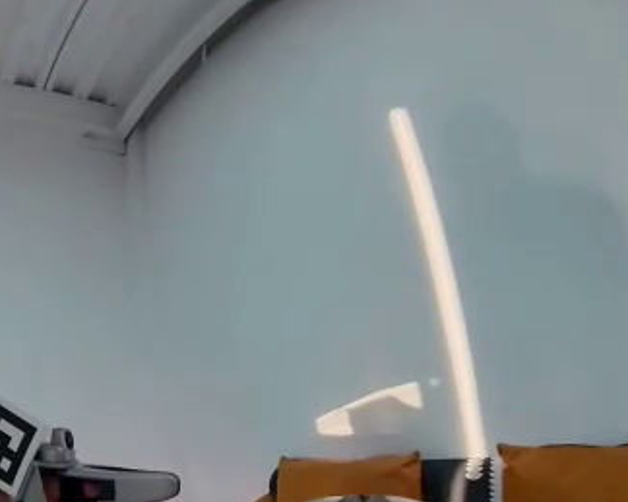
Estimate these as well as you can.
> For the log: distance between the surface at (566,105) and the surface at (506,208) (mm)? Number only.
334
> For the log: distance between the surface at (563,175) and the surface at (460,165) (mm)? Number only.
266
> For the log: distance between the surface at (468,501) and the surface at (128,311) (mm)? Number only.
1934
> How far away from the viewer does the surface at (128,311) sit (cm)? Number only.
165.7
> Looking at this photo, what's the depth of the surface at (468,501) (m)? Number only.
0.501
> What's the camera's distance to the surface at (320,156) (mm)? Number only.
1046
